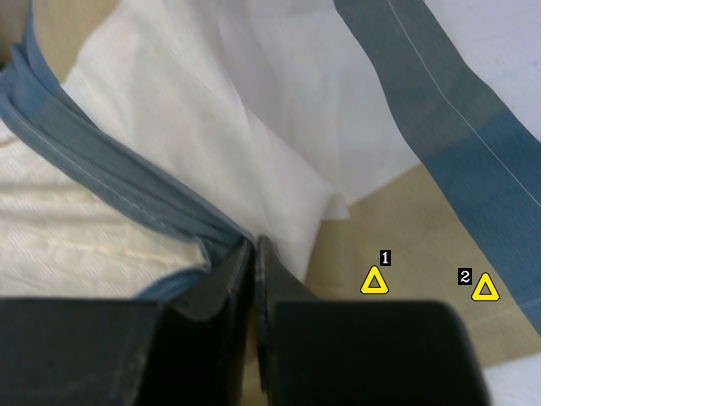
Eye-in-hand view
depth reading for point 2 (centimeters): 17.1
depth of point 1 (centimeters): 17.3
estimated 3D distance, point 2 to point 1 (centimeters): 5.9
